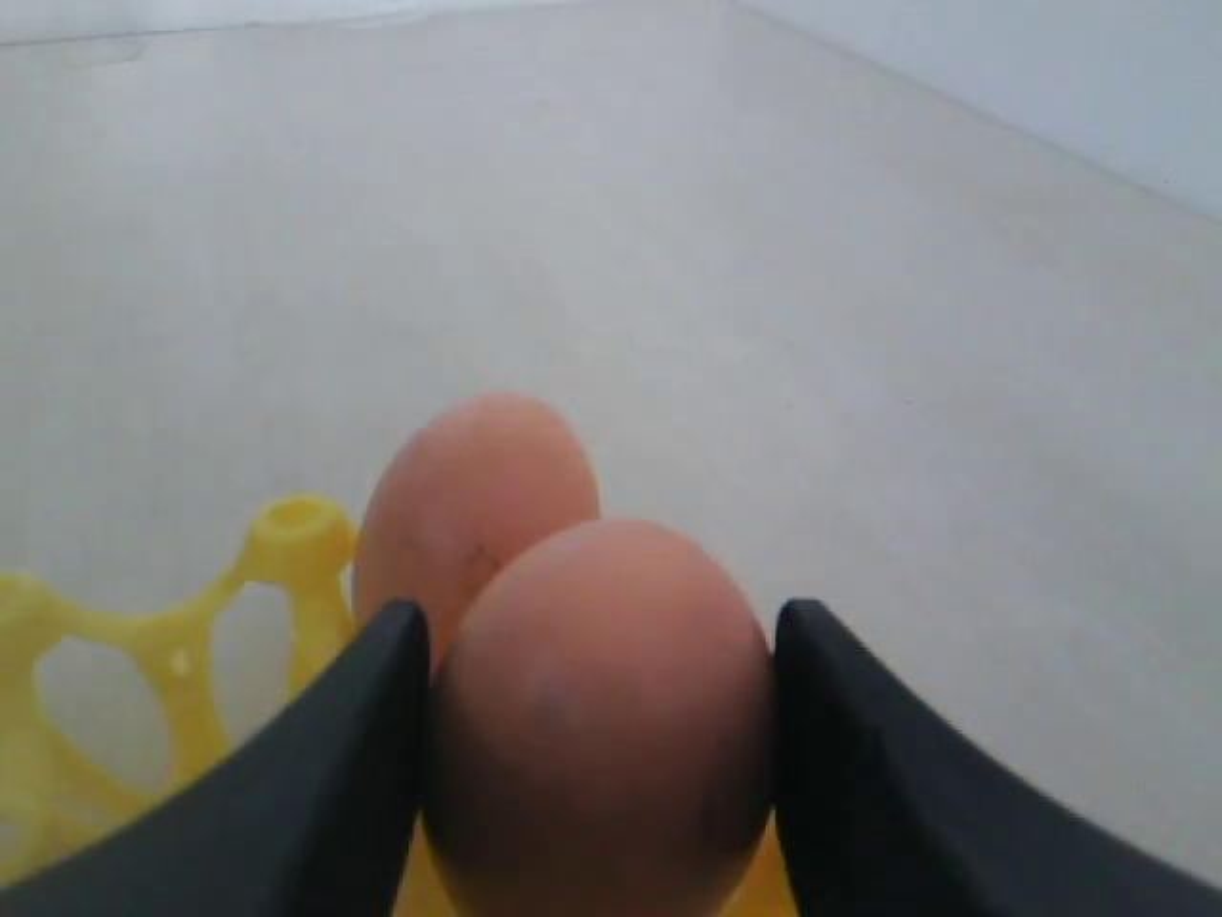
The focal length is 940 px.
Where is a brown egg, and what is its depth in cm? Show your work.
Pixel: (600, 744)
Endpoints: (430, 718), (772, 718)
Span in pixels = 772 - 430 = 342 px
Physical span: about 3.8 cm
Distance from the camera = focal length * physical span / span in pixels = 940 * 3.8 / 342 = 10.4 cm
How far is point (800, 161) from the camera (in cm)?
45.0
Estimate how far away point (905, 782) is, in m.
0.079
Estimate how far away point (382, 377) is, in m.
0.285
